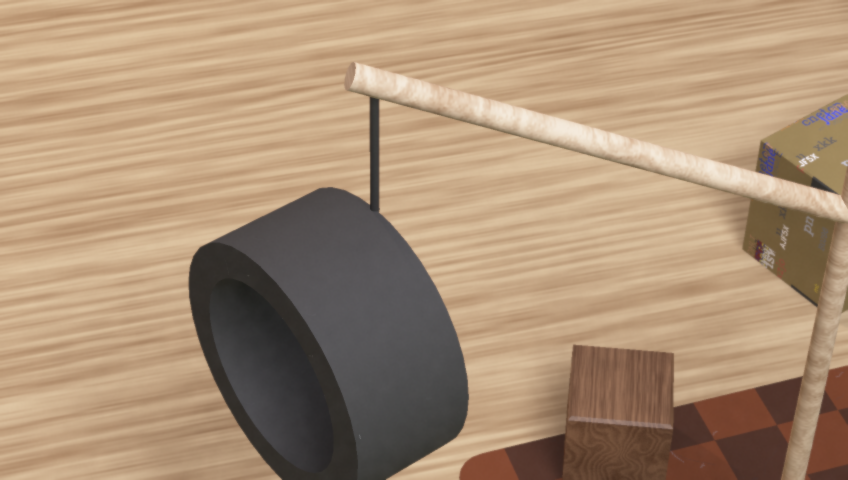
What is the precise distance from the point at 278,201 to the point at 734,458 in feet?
0.970

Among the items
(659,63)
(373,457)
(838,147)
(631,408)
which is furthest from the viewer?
(659,63)

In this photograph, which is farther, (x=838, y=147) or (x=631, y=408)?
(x=838, y=147)

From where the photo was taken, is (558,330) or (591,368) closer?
(591,368)

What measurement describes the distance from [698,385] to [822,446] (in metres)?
0.069

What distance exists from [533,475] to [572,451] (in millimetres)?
32

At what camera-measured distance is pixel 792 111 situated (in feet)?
3.775

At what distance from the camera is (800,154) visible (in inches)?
39.39

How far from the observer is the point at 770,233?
1.035 m

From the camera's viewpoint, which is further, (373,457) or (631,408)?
(631,408)

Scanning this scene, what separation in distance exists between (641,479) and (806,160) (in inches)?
7.54

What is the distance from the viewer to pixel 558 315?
1023 millimetres

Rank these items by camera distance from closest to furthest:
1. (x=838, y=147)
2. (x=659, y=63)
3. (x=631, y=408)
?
1. (x=631, y=408)
2. (x=838, y=147)
3. (x=659, y=63)

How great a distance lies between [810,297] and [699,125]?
0.152 metres

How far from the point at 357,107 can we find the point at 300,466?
470 mm

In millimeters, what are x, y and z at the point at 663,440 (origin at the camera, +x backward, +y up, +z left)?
(-908, -93, -111)

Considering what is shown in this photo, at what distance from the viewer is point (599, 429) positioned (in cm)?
90.7

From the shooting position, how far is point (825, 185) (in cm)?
98.3

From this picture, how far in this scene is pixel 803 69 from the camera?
3.873 ft

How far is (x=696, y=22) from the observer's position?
3.982 feet

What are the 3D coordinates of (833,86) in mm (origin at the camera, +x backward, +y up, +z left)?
(-1169, 91, -244)

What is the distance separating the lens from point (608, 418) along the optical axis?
904mm

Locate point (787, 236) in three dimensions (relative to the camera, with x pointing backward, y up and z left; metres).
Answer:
(-1.025, 0.002, -0.190)
